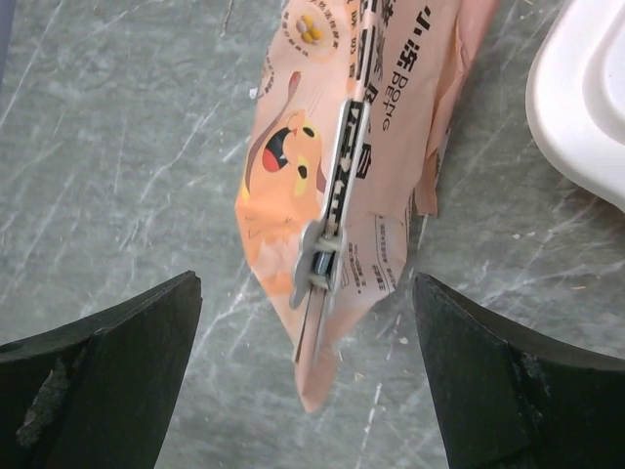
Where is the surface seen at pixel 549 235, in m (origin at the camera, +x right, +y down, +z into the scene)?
(0.173, 0.003, 0.287)

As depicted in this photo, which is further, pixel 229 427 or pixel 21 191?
pixel 21 191

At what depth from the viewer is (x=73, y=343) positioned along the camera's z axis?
7.7 centimetres

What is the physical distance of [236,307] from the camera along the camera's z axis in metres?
0.36

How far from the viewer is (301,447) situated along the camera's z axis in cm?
34.4

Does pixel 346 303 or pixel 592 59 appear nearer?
pixel 592 59

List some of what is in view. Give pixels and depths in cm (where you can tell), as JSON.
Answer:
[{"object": "grey-white sealing clip", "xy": [333, 210], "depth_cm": 18.4}, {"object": "peach-pink bag", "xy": [321, 187]}]

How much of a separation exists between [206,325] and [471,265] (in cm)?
24.7

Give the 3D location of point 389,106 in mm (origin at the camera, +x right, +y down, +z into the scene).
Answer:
(38, -69, 209)

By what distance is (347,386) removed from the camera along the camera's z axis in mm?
332

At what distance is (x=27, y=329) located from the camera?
1.434 feet

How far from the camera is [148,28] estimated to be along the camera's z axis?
15.23 inches

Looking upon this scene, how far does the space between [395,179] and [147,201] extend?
0.27m

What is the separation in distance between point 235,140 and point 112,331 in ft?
0.97

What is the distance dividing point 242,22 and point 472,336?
36.4cm

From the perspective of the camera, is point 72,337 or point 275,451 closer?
point 72,337

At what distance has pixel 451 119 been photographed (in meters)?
0.31

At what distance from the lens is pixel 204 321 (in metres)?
0.37
